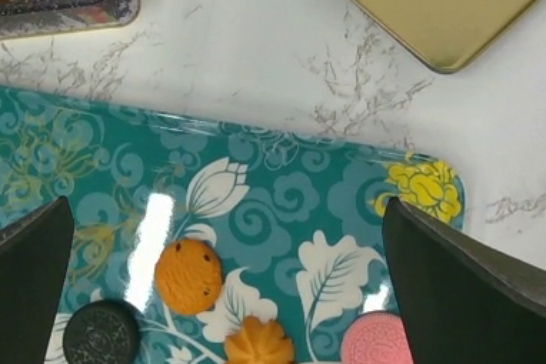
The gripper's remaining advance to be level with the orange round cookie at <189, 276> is 2.7 inches.
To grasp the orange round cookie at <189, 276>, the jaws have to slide left.
